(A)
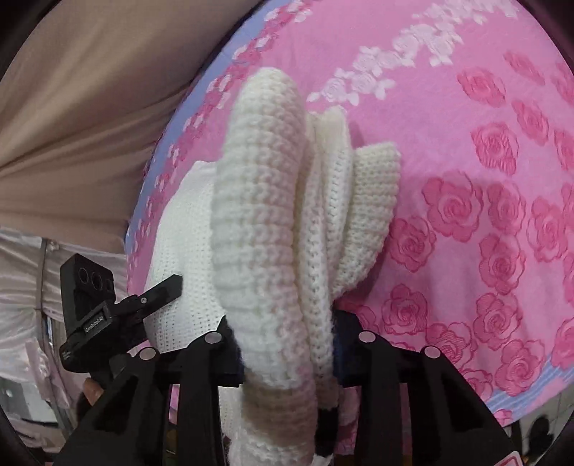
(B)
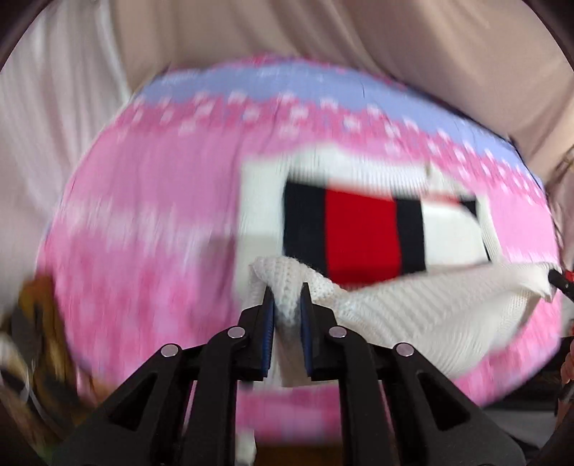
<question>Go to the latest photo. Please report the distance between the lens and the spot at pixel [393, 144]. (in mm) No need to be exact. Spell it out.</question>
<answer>three hundred seventy millimetres</answer>
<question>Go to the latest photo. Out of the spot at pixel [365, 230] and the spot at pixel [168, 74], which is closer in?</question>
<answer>the spot at pixel [365, 230]</answer>
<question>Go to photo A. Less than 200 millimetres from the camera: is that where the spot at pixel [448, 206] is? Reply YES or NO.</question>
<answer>YES</answer>
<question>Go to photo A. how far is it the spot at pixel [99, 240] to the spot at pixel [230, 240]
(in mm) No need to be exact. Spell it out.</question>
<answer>one thousand twenty-seven millimetres</answer>
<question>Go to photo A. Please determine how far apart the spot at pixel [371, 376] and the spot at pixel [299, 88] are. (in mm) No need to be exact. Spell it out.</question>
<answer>two hundred thirty millimetres</answer>
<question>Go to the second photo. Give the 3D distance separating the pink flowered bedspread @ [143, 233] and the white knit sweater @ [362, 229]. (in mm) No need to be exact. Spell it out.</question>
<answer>three hundred nine millimetres</answer>
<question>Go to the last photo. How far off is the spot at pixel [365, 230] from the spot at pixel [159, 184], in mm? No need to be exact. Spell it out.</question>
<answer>three hundred nineteen millimetres</answer>
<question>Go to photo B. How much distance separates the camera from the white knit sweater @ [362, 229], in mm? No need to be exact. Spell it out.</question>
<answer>two hundred seventy-three millimetres</answer>
